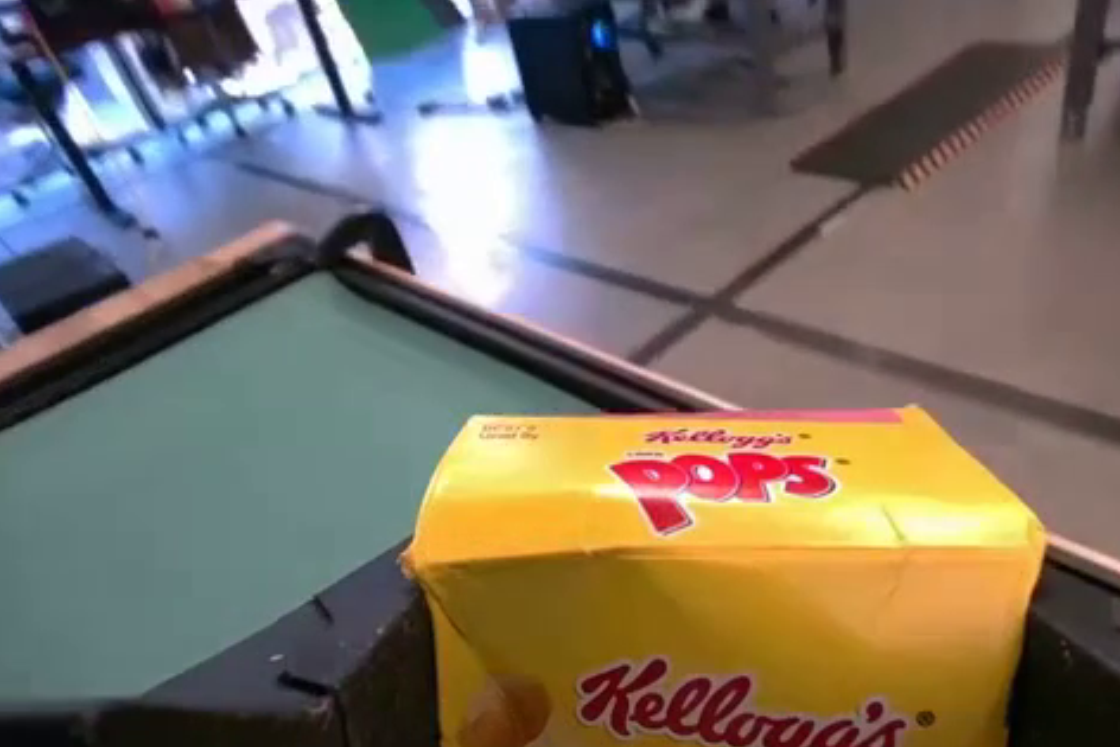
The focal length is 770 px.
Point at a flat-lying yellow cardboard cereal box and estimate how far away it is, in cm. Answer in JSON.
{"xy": [729, 584], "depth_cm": 6.5}
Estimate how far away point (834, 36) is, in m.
3.16
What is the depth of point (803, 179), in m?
2.43
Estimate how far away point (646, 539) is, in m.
0.07
